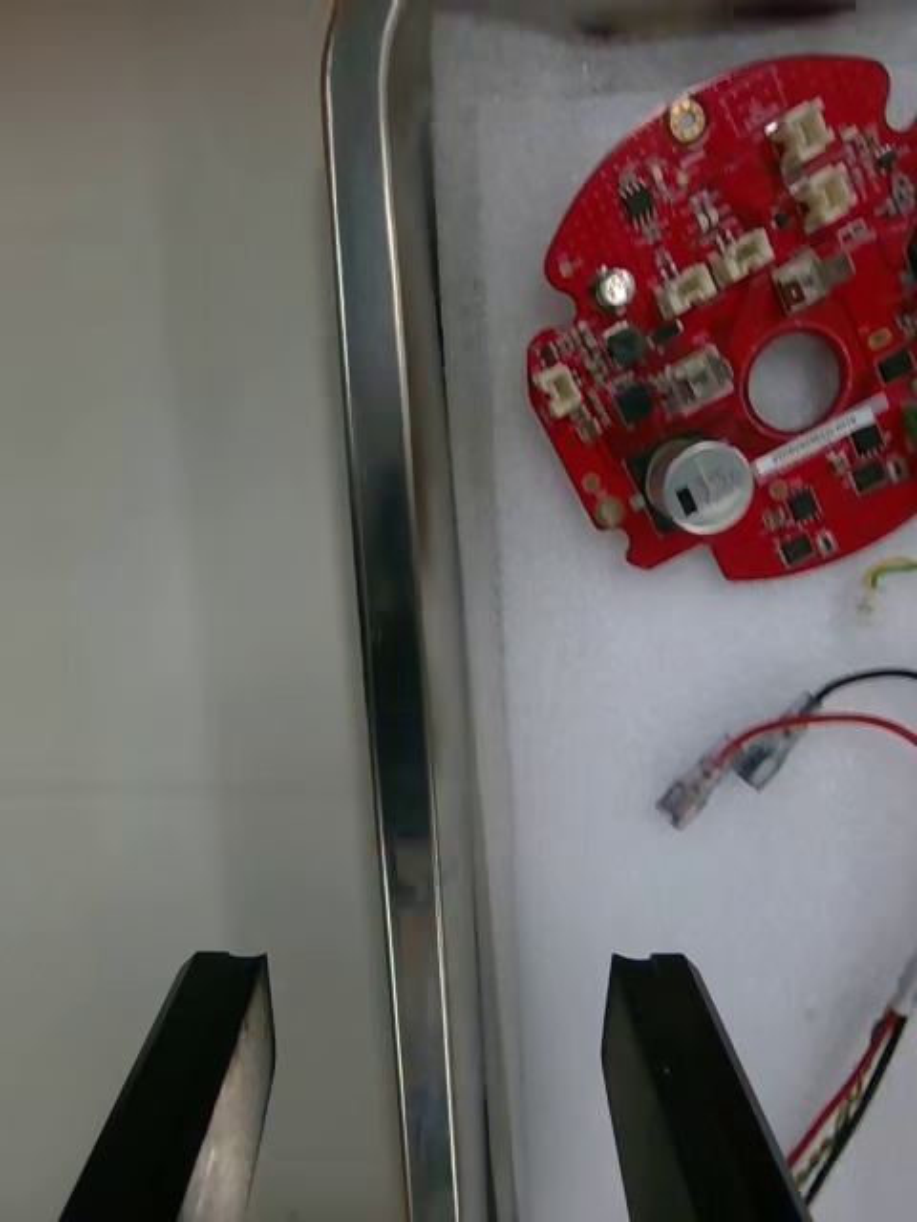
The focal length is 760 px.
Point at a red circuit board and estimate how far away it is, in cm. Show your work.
Location: (803, 193)
Edge pixels: (722, 77), (722, 571)
Apparent size = 571 − 77 = 494 px
True size ≈ 8.8 cm
Depth = focal length × true size / apparent size = 760 × 8.8 / 494 = 13.5 cm
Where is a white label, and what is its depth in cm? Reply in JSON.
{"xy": [803, 447], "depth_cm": 14.5}
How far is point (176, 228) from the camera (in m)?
0.157
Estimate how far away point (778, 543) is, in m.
0.151
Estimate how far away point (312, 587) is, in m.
0.168
